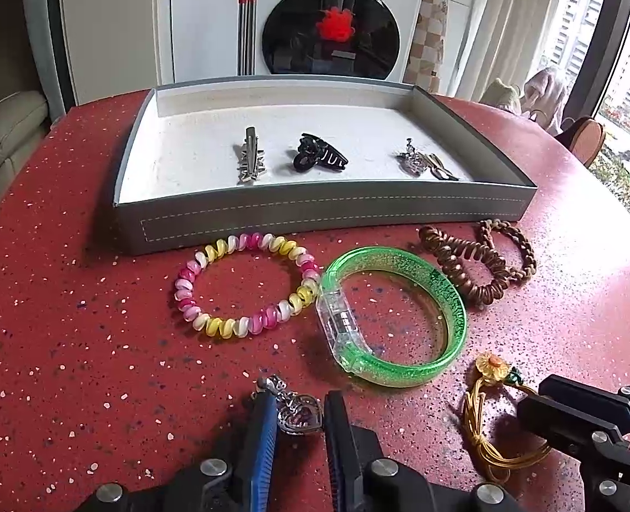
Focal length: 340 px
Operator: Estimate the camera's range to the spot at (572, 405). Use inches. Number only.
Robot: 4.6
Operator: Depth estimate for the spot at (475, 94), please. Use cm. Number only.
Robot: 111.8
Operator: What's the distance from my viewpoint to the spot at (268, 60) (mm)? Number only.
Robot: 1071
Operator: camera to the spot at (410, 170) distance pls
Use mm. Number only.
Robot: 266
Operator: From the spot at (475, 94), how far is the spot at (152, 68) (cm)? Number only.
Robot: 110.1
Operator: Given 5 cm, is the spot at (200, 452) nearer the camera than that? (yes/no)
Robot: No.
